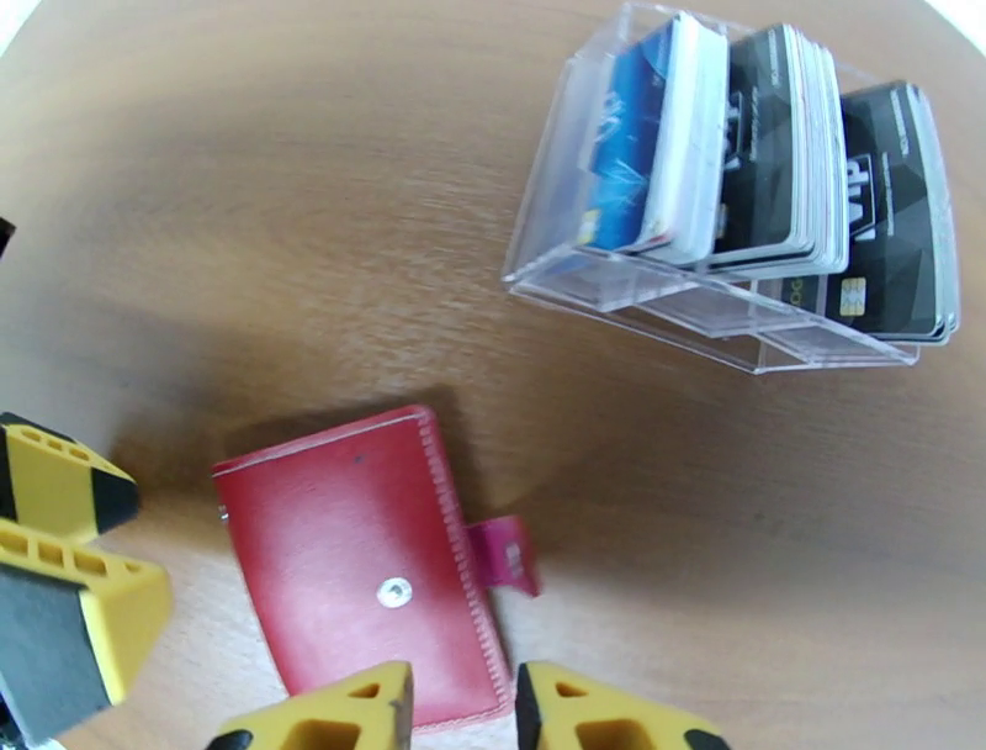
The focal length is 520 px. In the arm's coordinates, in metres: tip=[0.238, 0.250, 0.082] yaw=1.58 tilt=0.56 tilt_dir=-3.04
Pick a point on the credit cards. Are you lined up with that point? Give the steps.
Credit cards: at (741, 148)
Where the gripper would land: (506, 576)
Error right in the picture ≈ 0.069 m
Error up in the picture ≈ 0.121 m
Picture right, in the arm's axes = (cos(yaw), sin(yaw)) = (cos(1.58), sin(1.58)) = (-0.009, 1.000)
Picture up, in the arm's axes = (-sin(yaw), cos(yaw)) = (-1.000, -0.009)
Move = error right × picture right + error up × picture up = 0.069 × (-0.009, 1.000) + 0.121 × (-1.000, -0.009) = (-0.122, 0.068) m
New position = tip + move = (0.238, 0.250) + (-0.122, 0.068) = (0.116, 0.318) m
Distance to move = √((-0.122)² + 0.068²) = 0.140 m
Lined up (within 0.02 m)? 0.140 ≥ 0.02, so no
